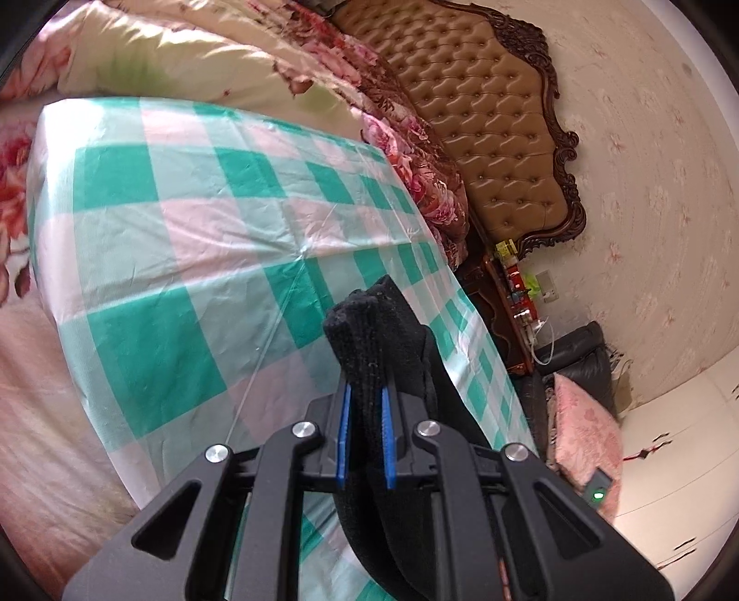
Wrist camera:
closer one (the tufted brown headboard at pixel x=499, y=111, the pants at pixel x=365, y=324): The pants
distance camera to the surface at x=395, y=525: 0.10 metres
camera-nearest of the surface at x=389, y=60 and the surface at x=455, y=199: The surface at x=455, y=199
direct distance the pants at pixel x=365, y=324–the tufted brown headboard at pixel x=499, y=111: 1.62 metres
shallower of the surface at x=378, y=230 and the surface at x=410, y=93: The surface at x=378, y=230
depth at the surface at x=501, y=225: 1.36 metres
3D distance between the surface at x=275, y=404 and the surface at x=389, y=60: 1.94 metres
